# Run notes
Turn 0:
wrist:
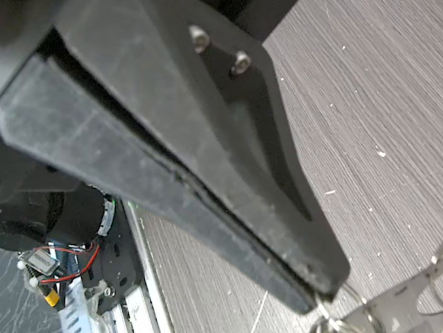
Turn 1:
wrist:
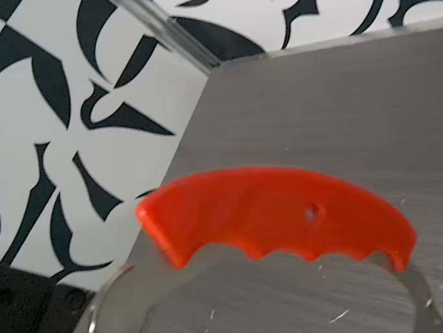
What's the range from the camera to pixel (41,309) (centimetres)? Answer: 19.6 cm
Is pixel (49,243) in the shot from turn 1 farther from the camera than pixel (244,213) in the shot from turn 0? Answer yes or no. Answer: Yes
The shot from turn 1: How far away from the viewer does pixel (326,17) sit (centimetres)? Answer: 62.5 cm
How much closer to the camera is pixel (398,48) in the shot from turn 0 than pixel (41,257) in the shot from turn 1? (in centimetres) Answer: 38.9 cm
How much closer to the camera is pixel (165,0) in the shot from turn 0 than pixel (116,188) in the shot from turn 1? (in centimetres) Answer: 73.1 cm
